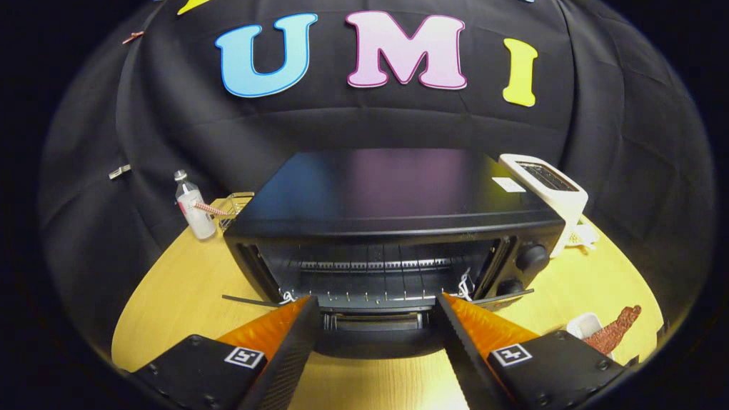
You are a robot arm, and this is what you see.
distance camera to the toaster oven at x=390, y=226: 17.6 centimeters
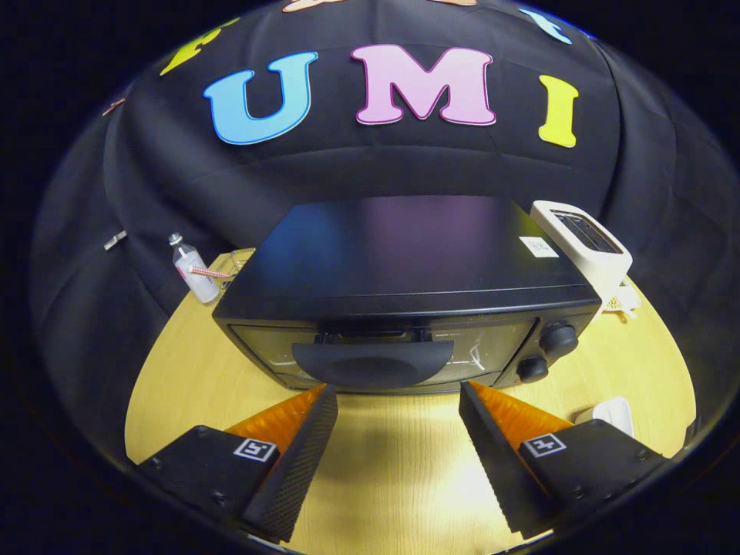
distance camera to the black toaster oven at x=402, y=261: 19.4 centimeters
